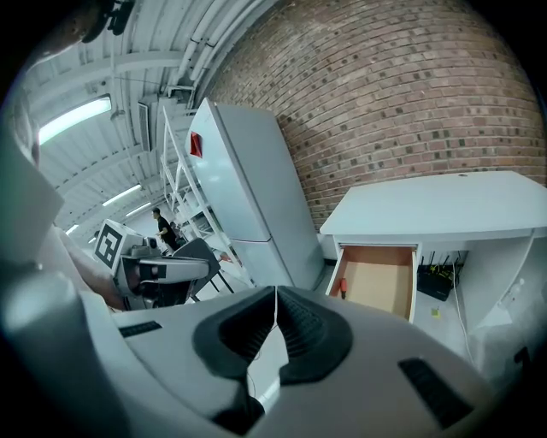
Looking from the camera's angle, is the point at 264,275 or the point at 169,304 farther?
the point at 264,275

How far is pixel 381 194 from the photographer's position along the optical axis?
1.776 ft

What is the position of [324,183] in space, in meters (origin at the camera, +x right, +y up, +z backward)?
(0.381, 0.293, -0.956)

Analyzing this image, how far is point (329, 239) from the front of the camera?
3.710ft

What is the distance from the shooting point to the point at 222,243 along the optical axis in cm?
107.0

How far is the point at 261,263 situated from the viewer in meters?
0.891

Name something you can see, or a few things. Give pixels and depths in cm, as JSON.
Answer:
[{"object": "drawer", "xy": [379, 281], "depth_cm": 40.3}]

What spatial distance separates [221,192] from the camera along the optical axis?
0.752 metres

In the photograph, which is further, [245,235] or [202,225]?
[202,225]

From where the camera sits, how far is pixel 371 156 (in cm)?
65.6

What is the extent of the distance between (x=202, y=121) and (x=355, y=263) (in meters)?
1.077

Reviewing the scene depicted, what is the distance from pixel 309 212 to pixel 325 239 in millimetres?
314

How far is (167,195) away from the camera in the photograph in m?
2.746

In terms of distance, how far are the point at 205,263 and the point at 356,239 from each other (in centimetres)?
48.2

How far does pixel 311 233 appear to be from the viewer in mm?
1087

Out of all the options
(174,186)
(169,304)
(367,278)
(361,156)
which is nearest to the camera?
(169,304)

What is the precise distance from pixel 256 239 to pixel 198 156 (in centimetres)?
65.7

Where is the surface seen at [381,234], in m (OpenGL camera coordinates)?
(0.315, -0.043, -0.318)
